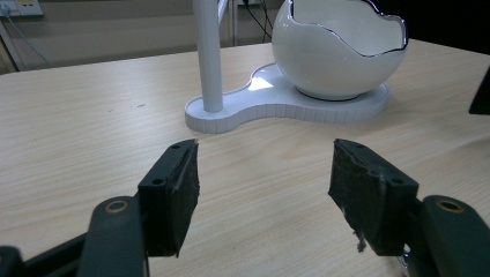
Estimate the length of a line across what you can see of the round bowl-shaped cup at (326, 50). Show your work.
True size ≈ 12.0 cm
Opposite edges: (273, 50), (405, 50)
Size in pixels = 405 − 273 = 132 px
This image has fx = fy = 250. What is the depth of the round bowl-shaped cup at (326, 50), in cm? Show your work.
Distance from the camera = focal length × true size / size in pixels = 250 × 12.0 / 132 = 22.7 cm
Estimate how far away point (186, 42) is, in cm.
151.2
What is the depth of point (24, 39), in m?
1.195
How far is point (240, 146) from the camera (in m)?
0.220
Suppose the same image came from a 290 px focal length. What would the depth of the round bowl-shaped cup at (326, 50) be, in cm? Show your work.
Distance from the camera = focal length × true size / size in pixels = 290 × 12.0 / 132 = 26.4 cm
